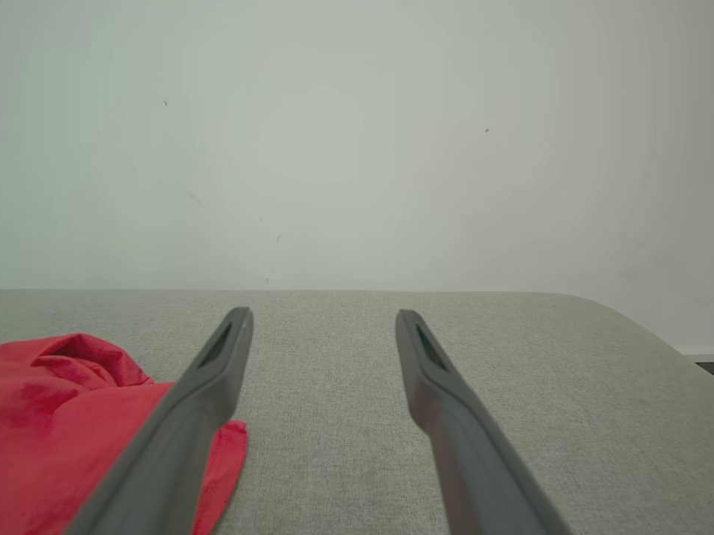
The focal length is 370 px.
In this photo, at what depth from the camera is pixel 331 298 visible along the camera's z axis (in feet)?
1.40

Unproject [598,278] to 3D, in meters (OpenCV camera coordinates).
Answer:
(0.459, 0.021, 0.734)

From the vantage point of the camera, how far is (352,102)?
595 millimetres

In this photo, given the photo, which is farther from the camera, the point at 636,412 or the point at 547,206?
the point at 547,206

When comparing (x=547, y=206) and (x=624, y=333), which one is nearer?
(x=624, y=333)

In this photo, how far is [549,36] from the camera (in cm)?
56.8

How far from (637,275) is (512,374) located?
59.5 centimetres

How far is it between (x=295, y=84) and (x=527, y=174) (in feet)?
1.37

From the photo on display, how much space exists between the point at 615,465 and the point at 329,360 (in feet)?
0.66

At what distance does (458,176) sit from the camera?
64.7 cm

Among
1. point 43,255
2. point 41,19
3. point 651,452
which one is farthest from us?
point 43,255

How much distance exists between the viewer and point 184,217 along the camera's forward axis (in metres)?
0.66

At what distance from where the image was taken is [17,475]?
138 mm

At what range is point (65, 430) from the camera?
163mm

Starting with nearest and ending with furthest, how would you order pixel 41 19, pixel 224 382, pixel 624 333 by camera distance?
pixel 224 382 → pixel 624 333 → pixel 41 19

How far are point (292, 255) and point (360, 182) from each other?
0.19 m

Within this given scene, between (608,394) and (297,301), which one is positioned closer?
(608,394)

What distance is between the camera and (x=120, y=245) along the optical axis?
67.3 centimetres

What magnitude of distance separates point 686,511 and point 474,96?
566 mm

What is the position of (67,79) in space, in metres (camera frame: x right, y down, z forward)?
(-0.483, -0.316, 0.559)

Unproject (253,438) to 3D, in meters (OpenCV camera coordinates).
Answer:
(-0.065, 0.108, 0.227)

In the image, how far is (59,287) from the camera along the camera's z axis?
0.70 metres

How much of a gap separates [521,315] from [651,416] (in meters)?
0.15
